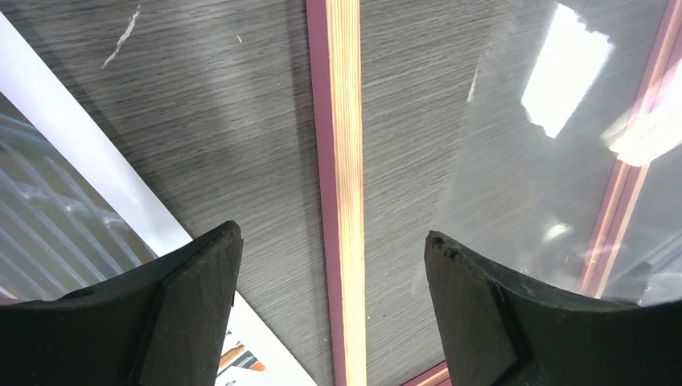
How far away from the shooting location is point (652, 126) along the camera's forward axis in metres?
0.350

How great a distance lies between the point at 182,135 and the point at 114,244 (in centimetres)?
5.5

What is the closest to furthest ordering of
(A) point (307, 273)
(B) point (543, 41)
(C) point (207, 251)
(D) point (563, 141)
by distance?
(C) point (207, 251), (A) point (307, 273), (B) point (543, 41), (D) point (563, 141)

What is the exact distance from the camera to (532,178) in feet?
0.929

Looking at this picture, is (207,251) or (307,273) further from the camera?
(307,273)

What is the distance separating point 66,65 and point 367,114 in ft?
0.421

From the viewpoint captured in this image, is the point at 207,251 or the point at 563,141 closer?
the point at 207,251

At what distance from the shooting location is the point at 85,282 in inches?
5.75

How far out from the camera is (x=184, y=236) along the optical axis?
158mm

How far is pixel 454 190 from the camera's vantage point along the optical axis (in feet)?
0.795

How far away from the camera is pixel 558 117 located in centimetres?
26.9

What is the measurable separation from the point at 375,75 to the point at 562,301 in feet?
0.459

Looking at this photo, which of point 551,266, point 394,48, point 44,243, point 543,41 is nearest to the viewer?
point 44,243

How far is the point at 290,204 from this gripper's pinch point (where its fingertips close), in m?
0.043

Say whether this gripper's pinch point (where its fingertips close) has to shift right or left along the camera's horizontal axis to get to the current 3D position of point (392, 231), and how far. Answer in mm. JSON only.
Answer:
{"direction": "right", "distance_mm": 37}

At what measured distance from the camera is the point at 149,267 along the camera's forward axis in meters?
0.097

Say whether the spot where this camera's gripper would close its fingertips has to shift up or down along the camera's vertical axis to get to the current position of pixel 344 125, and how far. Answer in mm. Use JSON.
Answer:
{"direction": "up", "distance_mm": 50}

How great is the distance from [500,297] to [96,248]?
15.3cm

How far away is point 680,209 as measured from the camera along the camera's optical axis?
19.12 inches

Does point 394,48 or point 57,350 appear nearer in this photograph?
point 57,350

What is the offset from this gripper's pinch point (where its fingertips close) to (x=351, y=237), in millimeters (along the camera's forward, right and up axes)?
(39, 9, -5)

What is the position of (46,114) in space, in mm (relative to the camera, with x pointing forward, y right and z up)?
(120, -103, 28)

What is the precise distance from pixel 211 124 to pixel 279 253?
0.079 m

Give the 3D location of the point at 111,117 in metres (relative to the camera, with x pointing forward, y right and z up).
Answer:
(0.132, -0.088, 0.029)

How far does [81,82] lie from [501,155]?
248 mm

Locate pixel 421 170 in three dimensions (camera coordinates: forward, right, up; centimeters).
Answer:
(22.0, 5.1, 1.5)

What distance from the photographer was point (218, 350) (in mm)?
121
